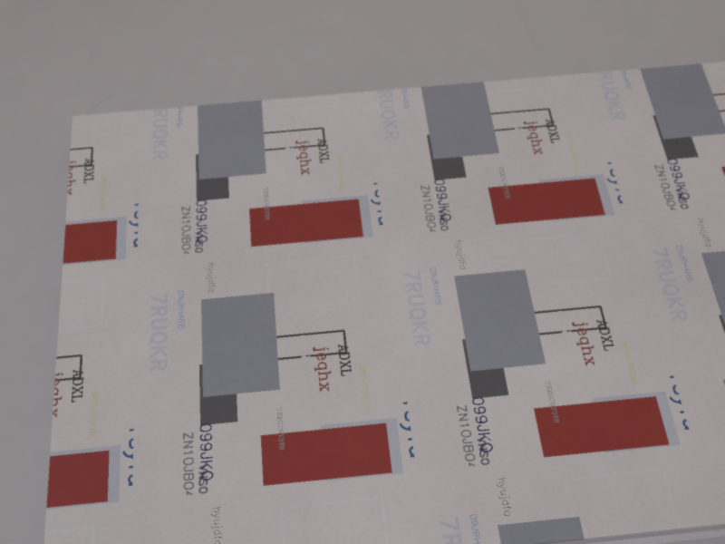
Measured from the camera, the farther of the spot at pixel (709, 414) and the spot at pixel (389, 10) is the spot at pixel (389, 10).
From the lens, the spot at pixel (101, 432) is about 20.1 centimeters away.
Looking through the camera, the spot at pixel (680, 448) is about 19.8 centimeters away.
